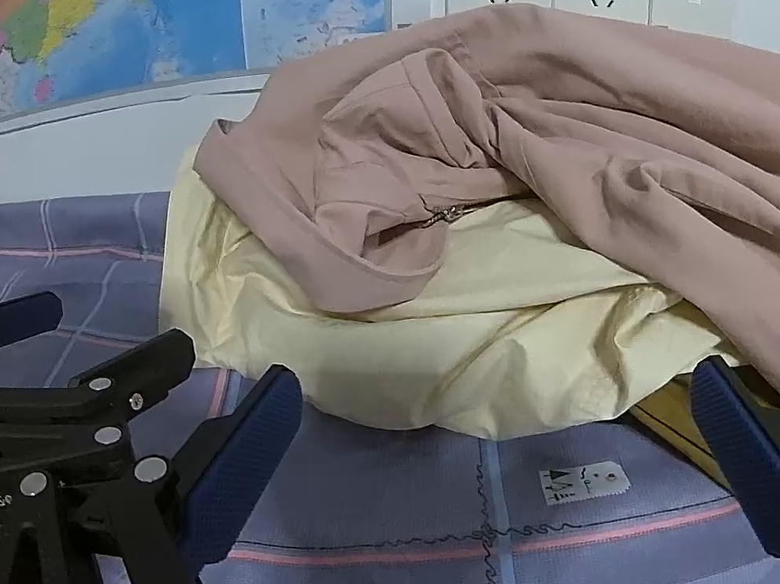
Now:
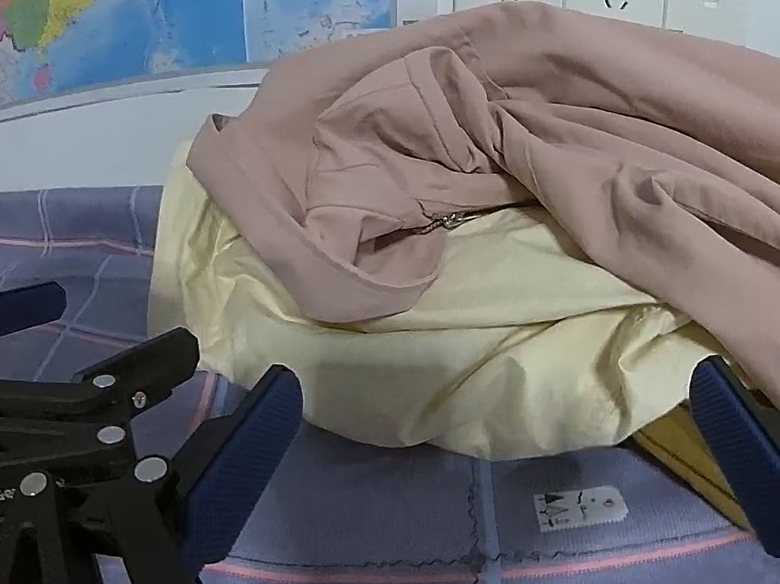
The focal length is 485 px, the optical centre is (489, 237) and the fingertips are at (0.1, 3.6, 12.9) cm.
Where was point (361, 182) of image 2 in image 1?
[365, 179]
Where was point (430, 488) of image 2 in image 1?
[440, 468]
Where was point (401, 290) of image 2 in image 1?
[408, 279]
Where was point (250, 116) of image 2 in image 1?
[255, 120]
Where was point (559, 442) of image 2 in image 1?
[561, 419]
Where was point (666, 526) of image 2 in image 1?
[668, 498]
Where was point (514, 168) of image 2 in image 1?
[509, 161]
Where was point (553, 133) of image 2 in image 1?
[546, 128]
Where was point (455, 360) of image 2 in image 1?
[460, 344]
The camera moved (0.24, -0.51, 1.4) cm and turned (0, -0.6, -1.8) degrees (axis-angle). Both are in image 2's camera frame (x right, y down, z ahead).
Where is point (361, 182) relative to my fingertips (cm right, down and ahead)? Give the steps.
Same point in image 1: (365, 179)
Lens distortion: small
Corrected for the turn = (365, 179) rotated by (0, 0.6, 1.8) degrees = (372, 175)
Disparity in x = 372 - 361 = 11 px
Pixels from centre = 372 - 489 = -117 px
Depth = (focal length · move right - pixels from centre · move ahead) / disparity = (485 · 0.24 - (-117) · 1.4) / 11 = (116.4 - (-163.8)) / 11 = 280.2 / 11 = 25.5 cm
Right of the camera ≈ -6.9 cm
Down from the camera ≈ -3.0 cm
Offset = (right, down, depth) - fingertips = (-6.9, -3.0, 25.5) - (0.1, 3.6, 12.9) = (-7.0, -6.6, 12.6) cm
If I closed now, would that point be between the fingertips? no
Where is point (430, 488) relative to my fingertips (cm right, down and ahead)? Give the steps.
Same point in image 1: (440, 468)
Lens distortion: too large to triangulate
Estimated depth ≈ 21.6 cm
Right of the camera ≈ -2.9 cm
Down from the camera ≈ 12.5 cm
Offset = (right, down, depth) - fingertips = (-2.9, 12.5, 21.6) - (0.1, 3.6, 12.9) = (-3.0, 8.9, 8.7) cm
If I closed now, would that point be between the fingertips? no
